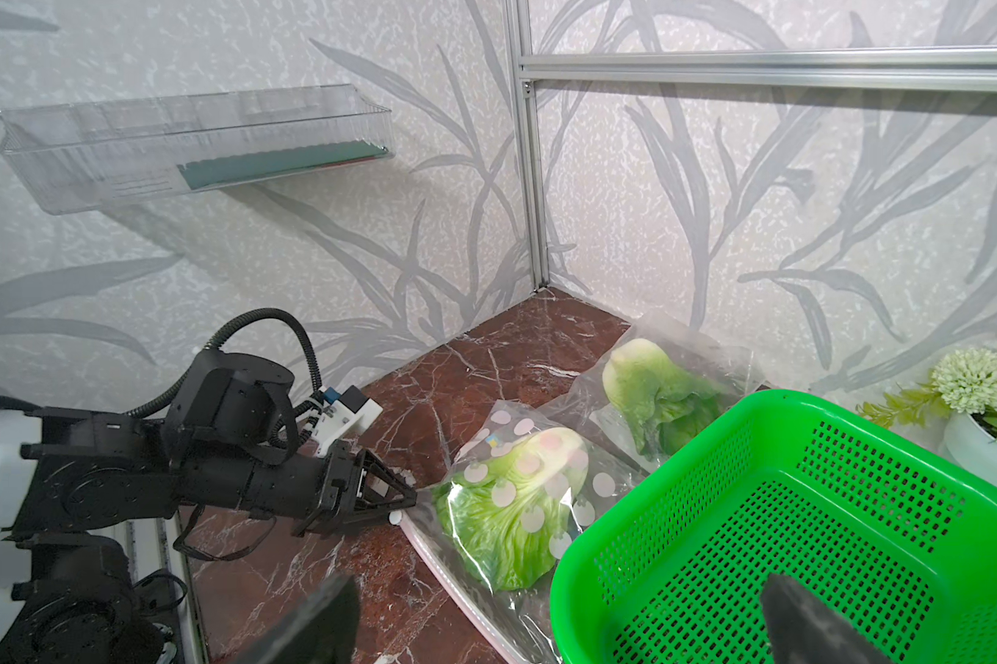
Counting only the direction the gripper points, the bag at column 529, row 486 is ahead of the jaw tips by 0.259 meters.
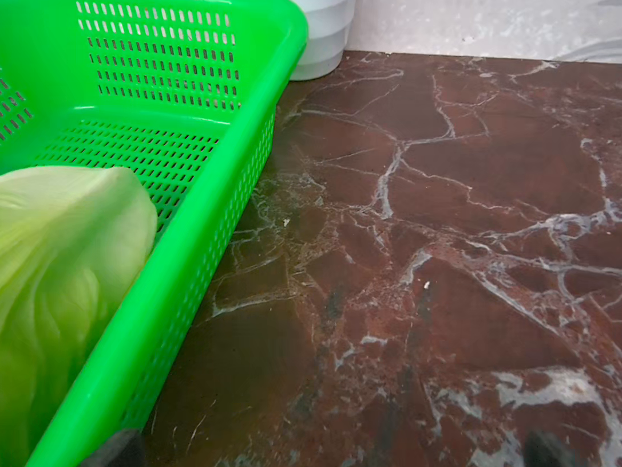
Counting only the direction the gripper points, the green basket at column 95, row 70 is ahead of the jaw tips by 0.288 meters.
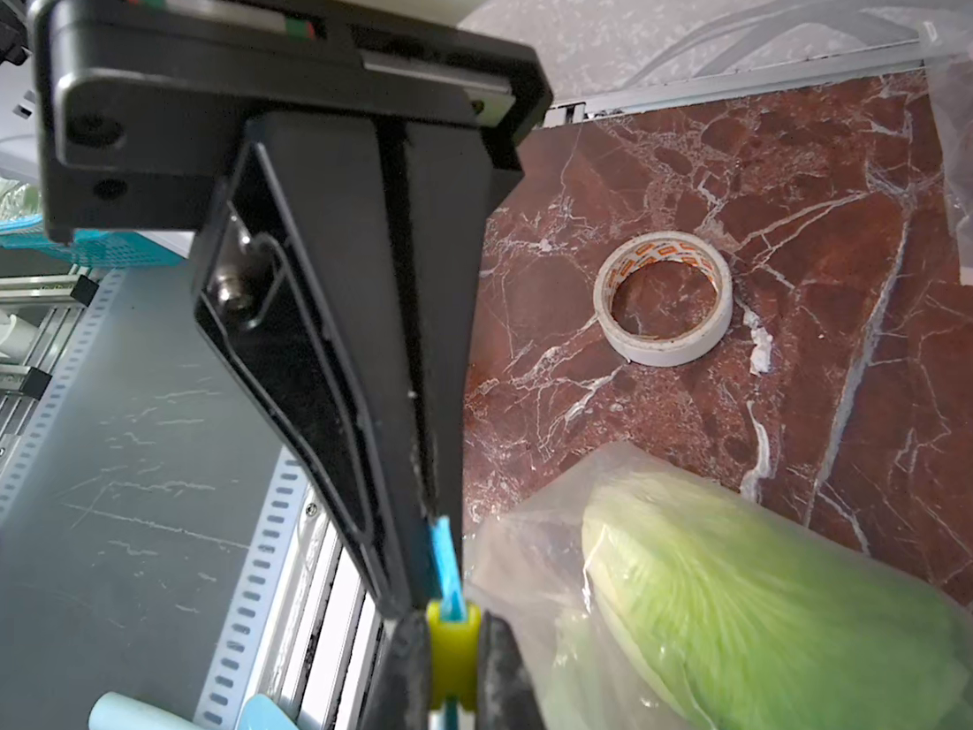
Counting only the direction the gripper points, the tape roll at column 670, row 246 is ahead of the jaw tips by 0.355 meters.
